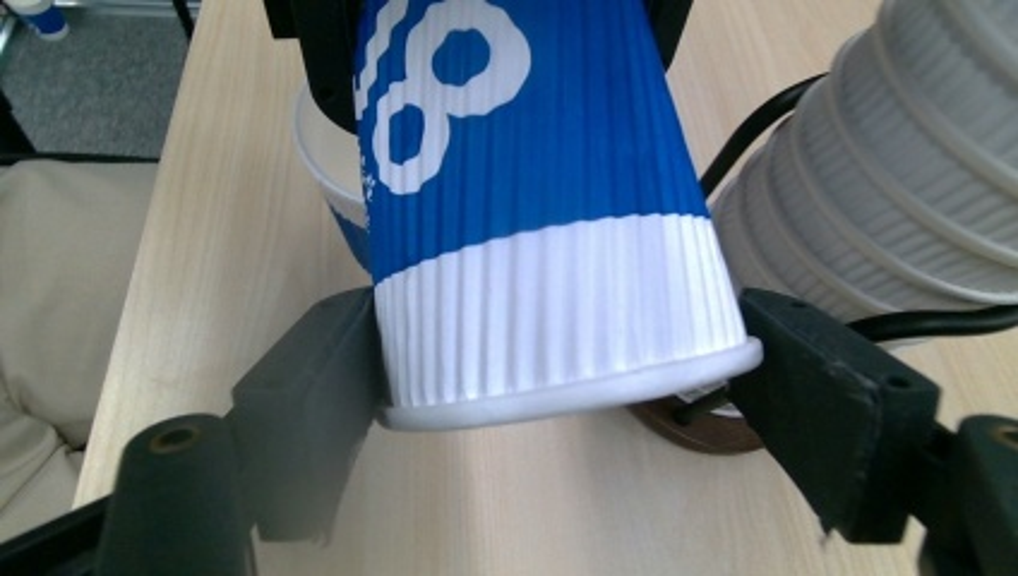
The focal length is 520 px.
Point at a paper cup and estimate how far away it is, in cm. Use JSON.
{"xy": [555, 298], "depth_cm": 7.5}
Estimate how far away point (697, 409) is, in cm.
20.9
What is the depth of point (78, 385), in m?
0.311
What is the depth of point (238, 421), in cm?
6.6
